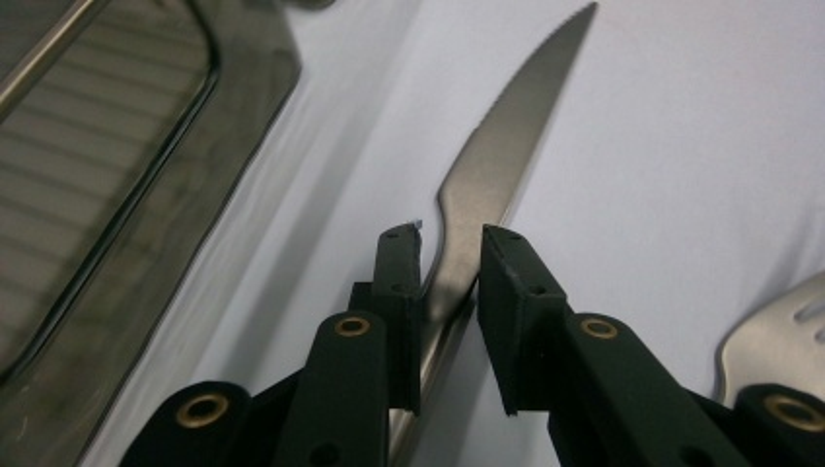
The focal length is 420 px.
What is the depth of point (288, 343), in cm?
11.1
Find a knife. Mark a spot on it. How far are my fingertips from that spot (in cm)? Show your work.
Where the fingertips would meet: pixel (448, 261), depth ≈ 11.4 cm
Knife: pixel (479, 187), depth ≈ 12.6 cm
Ahead = object depth - fingertip depth = 12.6 - 11.4 = 1.2 cm
Right of the fingertips ≈ 1.0 cm
Down from the fingertips ≈ -2.1 cm
Straight-line distance = sqrt(ahead^2 + right^2 + down^2) = sqrt(1.2^2 + 1.0^2 + (-2.1)^2) = 2.6 cm
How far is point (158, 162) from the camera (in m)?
0.096
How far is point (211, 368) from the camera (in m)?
0.110
